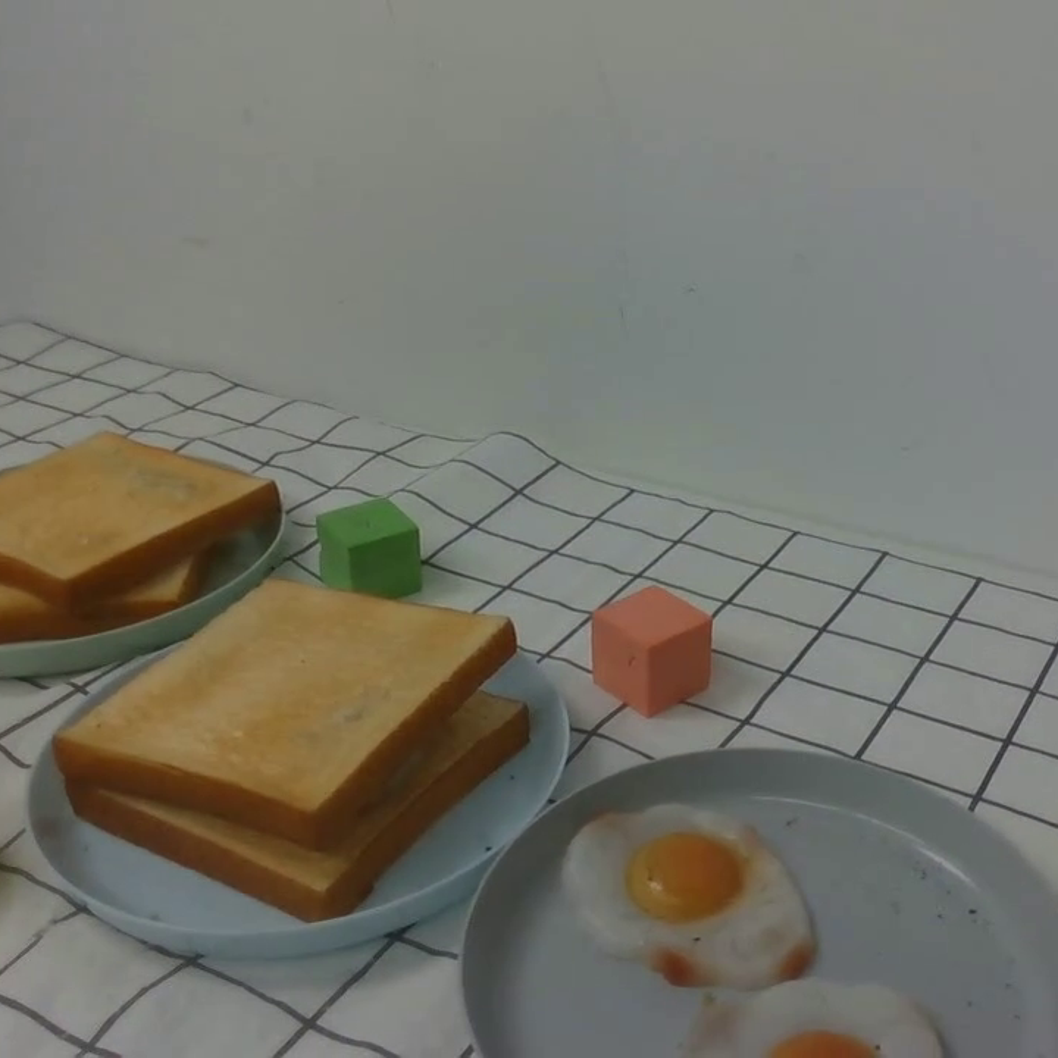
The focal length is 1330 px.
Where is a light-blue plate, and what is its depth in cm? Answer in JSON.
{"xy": [146, 894], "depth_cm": 44.2}
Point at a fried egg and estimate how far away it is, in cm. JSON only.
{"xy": [675, 879], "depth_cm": 43.7}
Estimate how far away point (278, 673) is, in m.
0.483
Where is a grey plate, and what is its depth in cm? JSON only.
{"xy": [942, 927], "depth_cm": 43.3}
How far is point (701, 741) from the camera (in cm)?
52.2
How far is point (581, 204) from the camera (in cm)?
67.1
